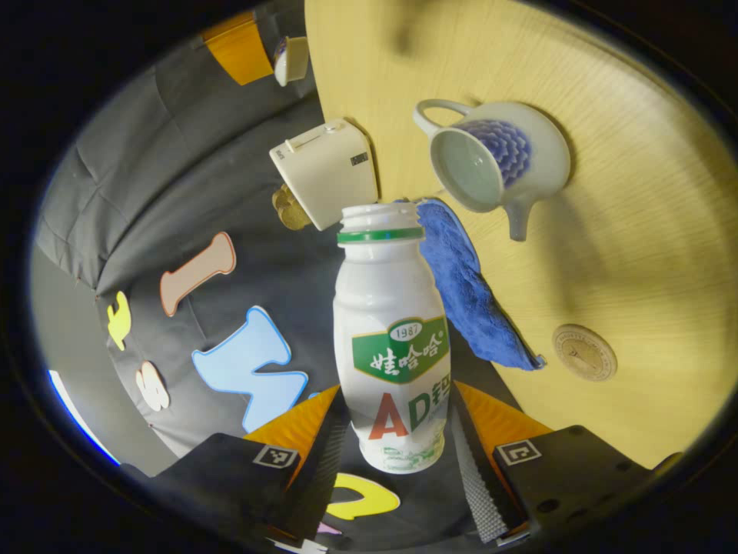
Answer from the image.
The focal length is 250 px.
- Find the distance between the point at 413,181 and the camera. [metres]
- 0.356 m.
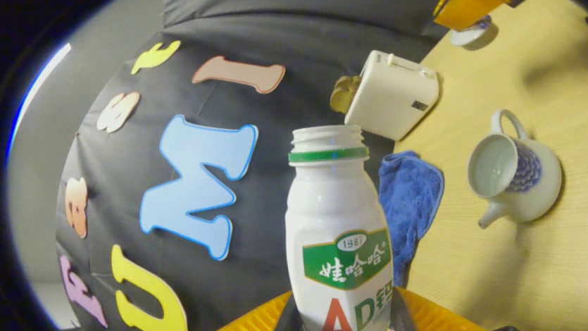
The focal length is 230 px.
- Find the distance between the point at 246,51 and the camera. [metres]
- 0.662 m.
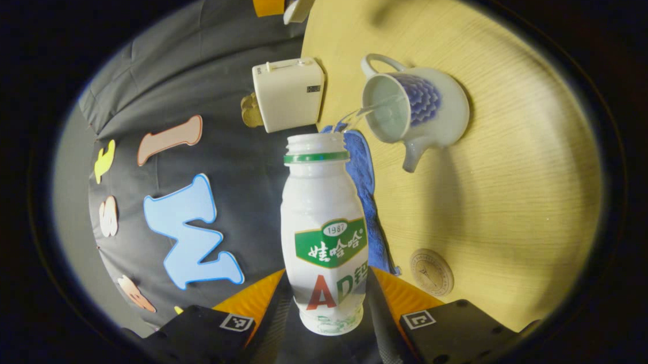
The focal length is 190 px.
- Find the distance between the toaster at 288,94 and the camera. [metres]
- 0.348 m.
